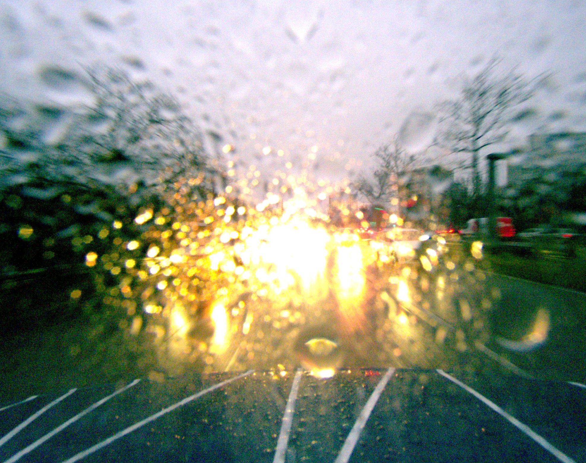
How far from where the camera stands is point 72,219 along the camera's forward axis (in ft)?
51.0

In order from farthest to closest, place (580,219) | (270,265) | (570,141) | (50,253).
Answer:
(580,219), (570,141), (270,265), (50,253)

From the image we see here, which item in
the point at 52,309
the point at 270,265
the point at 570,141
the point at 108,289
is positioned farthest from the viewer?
the point at 570,141

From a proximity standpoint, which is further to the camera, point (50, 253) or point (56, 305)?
point (50, 253)

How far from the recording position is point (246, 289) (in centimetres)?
808

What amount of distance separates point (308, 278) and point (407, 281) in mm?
4447

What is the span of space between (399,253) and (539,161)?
43.1ft

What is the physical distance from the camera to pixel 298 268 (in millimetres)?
11646

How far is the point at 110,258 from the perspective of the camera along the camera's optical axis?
9921mm

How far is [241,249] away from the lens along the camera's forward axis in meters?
11.2

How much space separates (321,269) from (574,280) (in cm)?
758

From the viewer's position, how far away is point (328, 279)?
8921mm

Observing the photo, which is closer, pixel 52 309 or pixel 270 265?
pixel 52 309

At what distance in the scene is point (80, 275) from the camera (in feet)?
25.1

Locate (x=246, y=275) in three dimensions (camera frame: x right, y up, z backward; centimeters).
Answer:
(-172, -167, -1035)

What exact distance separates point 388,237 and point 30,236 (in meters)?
13.4

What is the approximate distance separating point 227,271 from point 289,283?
1.93 m

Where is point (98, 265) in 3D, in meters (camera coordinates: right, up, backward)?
(-6.27, -1.09, -9.02)

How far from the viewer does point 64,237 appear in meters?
13.4

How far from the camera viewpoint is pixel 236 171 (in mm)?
39807

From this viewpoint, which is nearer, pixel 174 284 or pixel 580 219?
pixel 174 284

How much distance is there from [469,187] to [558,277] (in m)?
55.1

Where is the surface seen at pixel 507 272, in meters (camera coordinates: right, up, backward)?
(6.84, -1.31, -8.39)
